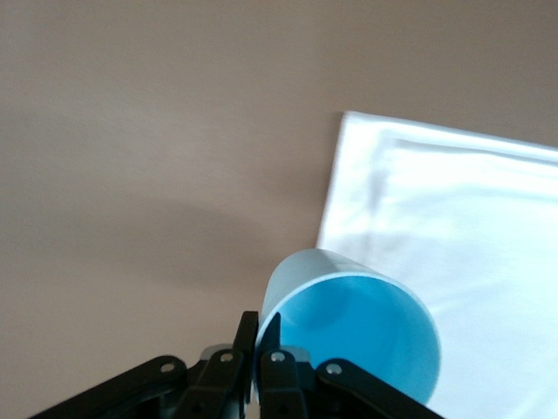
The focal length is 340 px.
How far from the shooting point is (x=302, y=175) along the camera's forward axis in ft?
0.96

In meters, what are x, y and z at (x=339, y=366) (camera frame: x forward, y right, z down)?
(0.110, 0.019, 0.050)

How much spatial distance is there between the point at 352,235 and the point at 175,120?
18.3 cm

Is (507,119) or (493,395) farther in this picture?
(493,395)

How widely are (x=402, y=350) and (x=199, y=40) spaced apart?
0.896ft

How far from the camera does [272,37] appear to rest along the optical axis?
280 millimetres

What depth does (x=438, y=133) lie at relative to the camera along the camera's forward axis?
0.29m

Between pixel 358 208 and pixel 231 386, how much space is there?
221 millimetres

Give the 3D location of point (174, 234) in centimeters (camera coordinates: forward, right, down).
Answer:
(29.9, -9.5, 1.9)

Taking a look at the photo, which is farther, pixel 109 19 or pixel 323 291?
pixel 109 19

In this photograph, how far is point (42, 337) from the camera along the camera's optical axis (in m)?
0.31

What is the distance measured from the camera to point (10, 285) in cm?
30.4

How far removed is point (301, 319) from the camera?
0.22 m

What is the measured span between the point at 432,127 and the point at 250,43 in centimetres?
17.0

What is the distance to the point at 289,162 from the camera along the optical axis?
11.52 inches

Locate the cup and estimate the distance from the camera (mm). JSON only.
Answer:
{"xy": [357, 337], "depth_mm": 202}

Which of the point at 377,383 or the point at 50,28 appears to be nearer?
the point at 377,383

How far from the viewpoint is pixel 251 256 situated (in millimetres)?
302
